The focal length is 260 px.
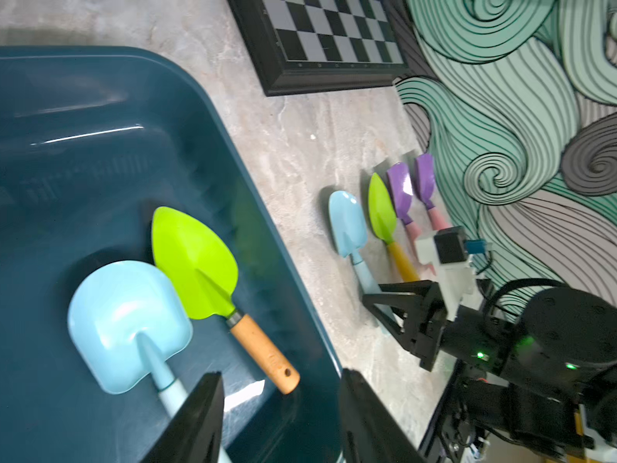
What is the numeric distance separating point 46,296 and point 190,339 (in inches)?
4.30

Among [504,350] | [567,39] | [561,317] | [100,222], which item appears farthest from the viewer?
[567,39]

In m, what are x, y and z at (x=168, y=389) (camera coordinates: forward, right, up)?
(0.188, -0.109, -0.115)

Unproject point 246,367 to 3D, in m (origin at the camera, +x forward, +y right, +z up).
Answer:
(0.249, -0.062, -0.125)

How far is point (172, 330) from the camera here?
0.20 meters

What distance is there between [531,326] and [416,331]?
108 mm

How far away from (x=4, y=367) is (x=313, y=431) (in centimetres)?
24.2

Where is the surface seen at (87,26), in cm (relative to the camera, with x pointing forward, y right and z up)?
(21.8, -20.4, 17.7)

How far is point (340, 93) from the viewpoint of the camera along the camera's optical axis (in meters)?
0.45

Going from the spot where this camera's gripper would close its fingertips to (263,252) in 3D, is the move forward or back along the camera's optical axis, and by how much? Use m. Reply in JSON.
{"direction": "forward", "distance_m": 0.149}

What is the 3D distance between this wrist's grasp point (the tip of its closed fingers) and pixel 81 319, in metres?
0.16

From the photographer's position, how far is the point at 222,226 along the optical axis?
0.26 metres

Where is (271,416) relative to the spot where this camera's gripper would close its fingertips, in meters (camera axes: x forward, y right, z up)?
(0.159, -0.028, -0.121)

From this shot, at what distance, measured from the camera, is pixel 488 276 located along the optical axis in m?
0.70

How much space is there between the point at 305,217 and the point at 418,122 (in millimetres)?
469

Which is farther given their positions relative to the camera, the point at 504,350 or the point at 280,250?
the point at 504,350

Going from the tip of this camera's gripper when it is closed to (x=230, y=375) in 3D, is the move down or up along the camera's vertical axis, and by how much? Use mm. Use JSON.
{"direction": "down", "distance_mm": 76}

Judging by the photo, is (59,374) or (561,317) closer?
(59,374)

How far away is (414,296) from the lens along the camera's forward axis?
0.34m

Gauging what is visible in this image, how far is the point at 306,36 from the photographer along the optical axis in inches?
14.15

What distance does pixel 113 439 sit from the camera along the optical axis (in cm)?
17.4

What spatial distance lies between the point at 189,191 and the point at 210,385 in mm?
203

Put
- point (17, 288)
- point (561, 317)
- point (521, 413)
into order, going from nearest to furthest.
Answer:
point (17, 288) → point (561, 317) → point (521, 413)

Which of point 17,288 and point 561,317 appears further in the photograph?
point 561,317

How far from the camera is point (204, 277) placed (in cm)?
23.3

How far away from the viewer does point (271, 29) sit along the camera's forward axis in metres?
0.32

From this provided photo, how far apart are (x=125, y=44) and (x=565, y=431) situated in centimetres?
67.1
